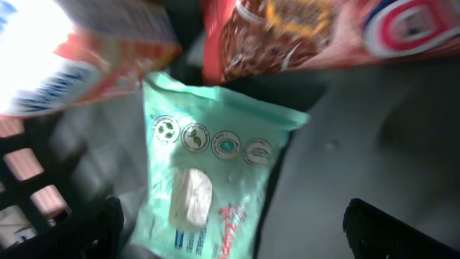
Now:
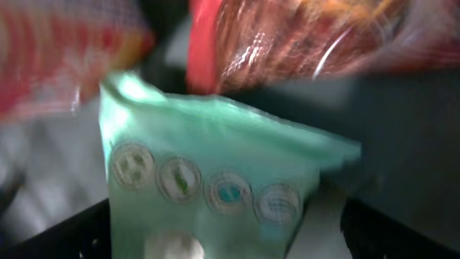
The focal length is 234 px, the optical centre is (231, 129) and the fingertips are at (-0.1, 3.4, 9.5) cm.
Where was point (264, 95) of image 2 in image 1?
[252, 83]
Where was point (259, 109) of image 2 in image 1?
[244, 94]
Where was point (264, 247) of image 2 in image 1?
[250, 180]
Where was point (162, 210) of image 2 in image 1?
[184, 156]
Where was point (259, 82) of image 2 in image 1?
[248, 75]
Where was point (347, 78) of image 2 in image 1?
[302, 72]
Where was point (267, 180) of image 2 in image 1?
[251, 137]
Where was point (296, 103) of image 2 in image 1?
[272, 89]
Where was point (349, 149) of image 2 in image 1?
[302, 118]
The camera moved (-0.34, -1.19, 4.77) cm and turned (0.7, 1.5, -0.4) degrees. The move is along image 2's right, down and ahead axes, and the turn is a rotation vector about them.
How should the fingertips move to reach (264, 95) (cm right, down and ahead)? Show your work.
Same point in image 1: (252, 83)
Lens distortion: small
Without the rotation = (252, 83) rotated by (-0.7, -1.5, 0.4) degrees = (246, 86)
Parallax in x = 246 − 264 = -18 px
Pixels from centre = 246 − 231 = 15 px
Depth = (focal length × move right − pixels from centre × move ahead) ÷ parallax = (234 × (-0.34) − 15 × 4.77) ÷ (-18) = (-79.56 − 71.55) ÷ (-18) = -151.11 ÷ (-18) = 8.4 cm
Right of the camera = (x − centre x) × depth ÷ focal length = (264 − 231) × 8.4 ÷ 234 = 1.2 cm
Down from the camera = (y − centre y) × depth ÷ focal length = (95 − 129) × 8.4 ÷ 234 = -1.2 cm
From the fingertips = (right, down, depth) − fingertips = (1.2, -1.2, 8.4) − (-0.1, 3.4, 9.5) = (1.3, -4.6, -1.1) cm
Is that point where the fingertips would close? no
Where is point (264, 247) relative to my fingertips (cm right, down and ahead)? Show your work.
Same point in image 1: (250, 180)
Lens distortion: small
Without the rotation = (250, 180) rotated by (-0.7, -1.5, 0.4) degrees = (244, 183)
Parallax in y = 183 − 247 = -64 px
Pixels from centre = 183 − 129 = 54 px
Depth = (focal length × move down − pixels from centre × move ahead) ÷ parallax = (234 × (-1.19) − 54 × 4.77) ÷ (-64) = (-278.46 − 257.58) ÷ (-64) = -536.04 ÷ (-64) = 8.4 cm
Right of the camera = (x − centre x) × depth ÷ focal length = (264 − 231) × 8.4 ÷ 234 = 1.2 cm
Down from the camera = (y − centre y) × depth ÷ focal length = (247 − 129) × 8.4 ÷ 234 = 4.2 cm
From the fingertips = (right, down, depth) − fingertips = (1.2, 4.2, 8.4) − (-0.1, 3.4, 9.5) = (1.3, 0.8, -1.1) cm
Is that point where the fingertips would close? yes
